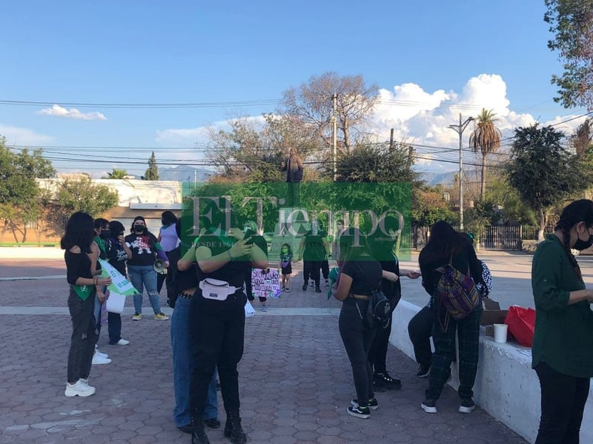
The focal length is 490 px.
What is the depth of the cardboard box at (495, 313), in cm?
464.5
